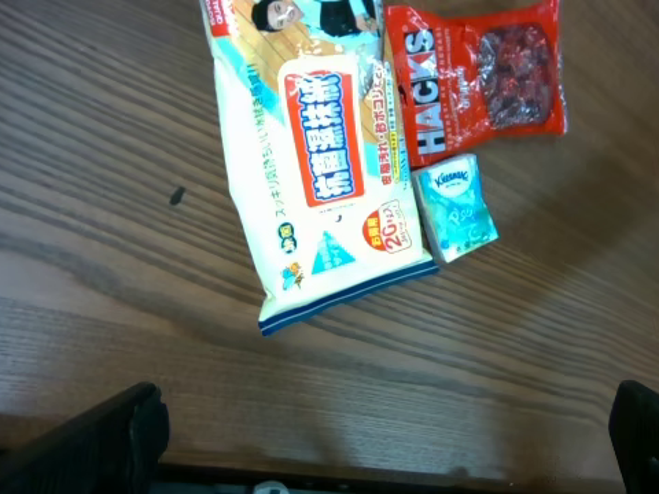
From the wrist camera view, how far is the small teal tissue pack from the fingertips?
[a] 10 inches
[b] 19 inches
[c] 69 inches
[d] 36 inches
[a] 10 inches
